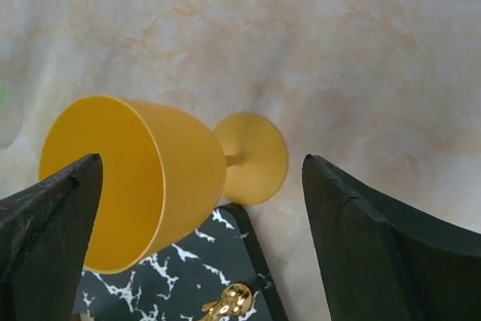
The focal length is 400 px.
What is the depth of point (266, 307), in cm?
29.6
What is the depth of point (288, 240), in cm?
31.1
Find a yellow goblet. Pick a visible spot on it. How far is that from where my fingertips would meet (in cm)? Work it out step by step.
Where the fingertips would meet: pixel (203, 156), depth ≈ 14.9 cm
Yellow goblet: pixel (169, 166), depth ≈ 17.4 cm
Ahead = object depth - fingertip depth = 17.4 - 14.9 = 2.5 cm
Right of the fingertips ≈ -1.6 cm
Down from the fingertips ≈ 0.7 cm
Distance = √(ahead² + right² + down²) = √(2.5² + (-1.6)² + 0.7²) = 3.0 cm
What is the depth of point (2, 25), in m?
0.506
